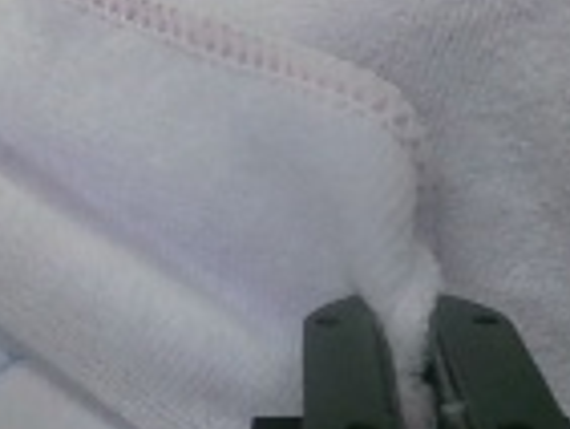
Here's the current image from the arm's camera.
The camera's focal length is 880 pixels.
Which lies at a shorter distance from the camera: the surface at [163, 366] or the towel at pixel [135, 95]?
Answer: the surface at [163, 366]
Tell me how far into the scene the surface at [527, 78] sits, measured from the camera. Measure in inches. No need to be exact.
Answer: approximately 5 inches
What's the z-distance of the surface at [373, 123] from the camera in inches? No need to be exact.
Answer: approximately 5 inches
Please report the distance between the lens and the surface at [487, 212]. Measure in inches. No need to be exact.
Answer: approximately 5 inches
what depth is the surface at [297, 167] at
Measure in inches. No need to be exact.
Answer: approximately 5 inches
